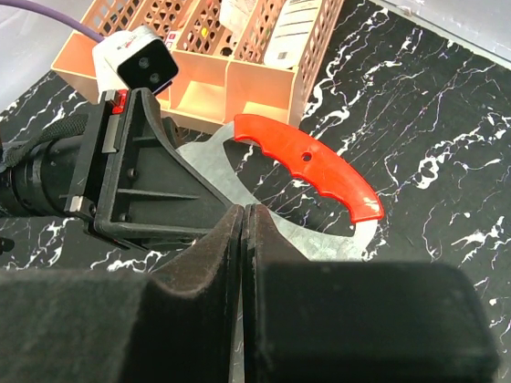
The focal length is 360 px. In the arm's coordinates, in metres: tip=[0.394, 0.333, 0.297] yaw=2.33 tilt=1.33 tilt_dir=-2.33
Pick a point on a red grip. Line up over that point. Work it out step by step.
Red grip: at (359, 198)
Spot straight below the gripper: (303, 291)
Offset right in the picture ≈ 0.054 m
Offset up in the picture ≈ 0.028 m
Picture right, in the arm's axes = (cos(yaw), sin(yaw)) = (cos(2.33), sin(2.33)) = (-0.688, 0.725)
Picture up, in the arm's axes = (-sin(yaw), cos(yaw)) = (-0.725, -0.688)
Move = offset right * picture right + offset up * picture up = 0.054 * (-0.688, 0.725) + 0.028 * (-0.725, -0.688) = (-0.057, 0.020) m
New position = tip + move = (0.394, 0.333) + (-0.057, 0.020) = (0.337, 0.353) m
Length of the move = sqrt((-0.057)^2 + 0.020^2) = 0.060 m
Already lined up (within 0.02 m)? 0.060 >= 0.02, so no
